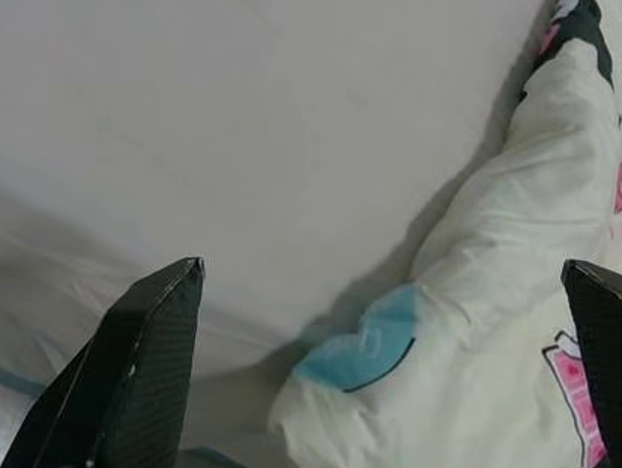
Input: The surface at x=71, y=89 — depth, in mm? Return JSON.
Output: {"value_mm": 307}
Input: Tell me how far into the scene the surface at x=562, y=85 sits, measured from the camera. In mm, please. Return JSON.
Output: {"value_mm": 493}
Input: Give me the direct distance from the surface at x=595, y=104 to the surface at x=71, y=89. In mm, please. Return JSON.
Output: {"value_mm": 415}
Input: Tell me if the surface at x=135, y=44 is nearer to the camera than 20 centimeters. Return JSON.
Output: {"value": false}
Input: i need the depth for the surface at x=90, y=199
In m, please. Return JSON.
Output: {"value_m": 0.302}
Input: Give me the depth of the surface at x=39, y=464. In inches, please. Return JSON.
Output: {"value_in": 2.7}
